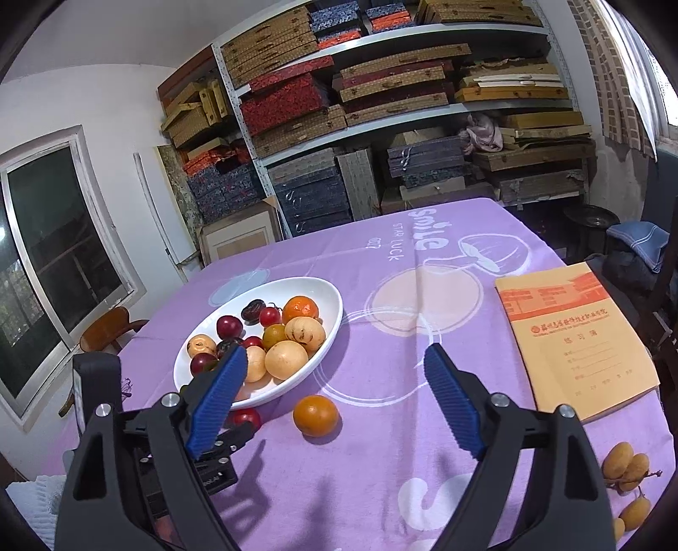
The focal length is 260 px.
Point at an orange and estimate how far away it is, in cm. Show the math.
Pixel: (297, 307)
Edge pixels: (283, 311), (316, 305)
Apparent size = √((316 - 283)² + (311 - 305)²) = 34 px
True size ≈ 4.3 cm
Distance = focal length · true size / apparent size = 260 · 4.3 / 34 = 32.9 cm
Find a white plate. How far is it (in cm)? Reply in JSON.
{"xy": [279, 291], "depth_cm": 43.3}
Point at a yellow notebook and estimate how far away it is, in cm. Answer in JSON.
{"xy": [556, 301], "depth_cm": 22.1}
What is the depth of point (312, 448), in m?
0.196
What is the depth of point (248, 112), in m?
1.116
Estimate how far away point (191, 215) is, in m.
1.614
